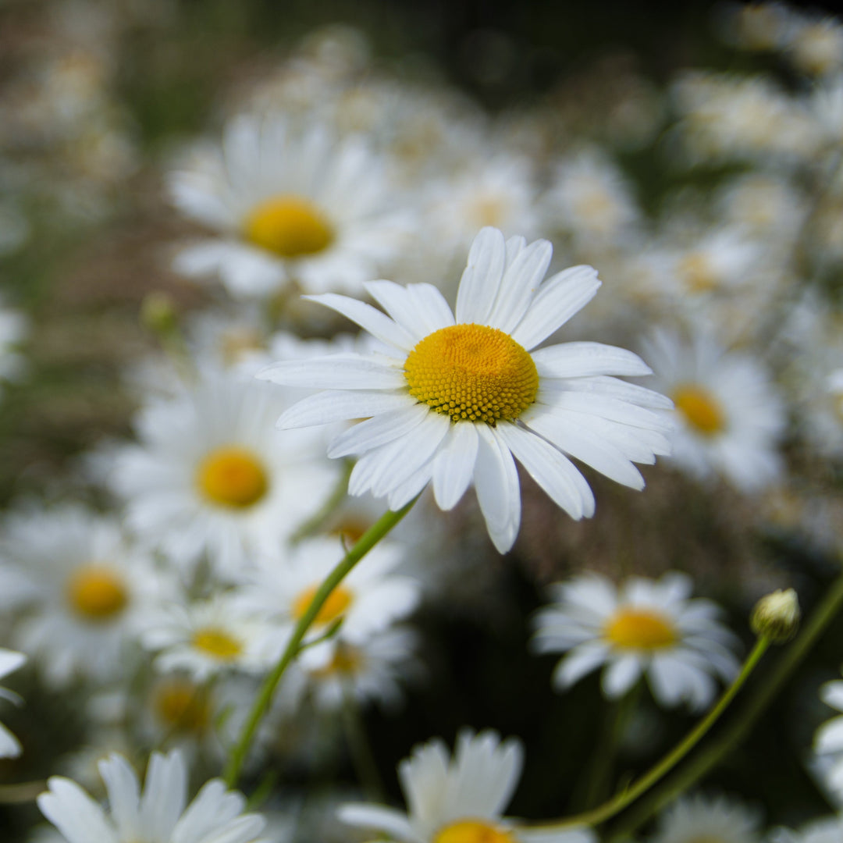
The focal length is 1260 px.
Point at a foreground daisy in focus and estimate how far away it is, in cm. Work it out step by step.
Position in the image: (481, 389)
Edge pixels: (258, 376), (670, 403)
Span in pixels = √((670 − 258)² + (403 − 376)²) = 413 px
Actual span ≈ 5.0 cm
Depth = focal length × actual span ÷ span in pixels = 1260 × 5.0 ÷ 413 = 15.3 cm
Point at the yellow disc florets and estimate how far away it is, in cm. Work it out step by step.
Position in the image: (473, 373)
Edge pixels: (406, 361), (537, 385)
Span in pixels = √((537 − 406)² + (385 − 361)²) = 133 px
Actual span ≈ 1.6 cm
Depth = focal length × actual span ÷ span in pixels = 1260 × 1.6 ÷ 133 = 15.2 cm
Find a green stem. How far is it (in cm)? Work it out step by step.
Position in the image: (303, 630)
Edge pixels: (224, 777), (414, 498)
Span in pixels = √((414 − 224)² + (777 − 498)²) = 338 px
Actual span ≈ 4.0 cm
Depth = focal length × actual span ÷ span in pixels = 1260 × 4.0 ÷ 338 = 14.9 cm
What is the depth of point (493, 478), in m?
0.144
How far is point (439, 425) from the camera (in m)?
0.151
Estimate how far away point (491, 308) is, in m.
0.164
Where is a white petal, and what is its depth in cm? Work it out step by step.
Position in the image: (336, 372)
Edge pixels: (258, 372), (403, 375)
Span in pixels = √((403 − 258)² + (375 − 372)²) = 145 px
Actual span ≈ 1.7 cm
Depth = focal length × actual span ÷ span in pixels = 1260 × 1.7 ÷ 145 = 14.8 cm
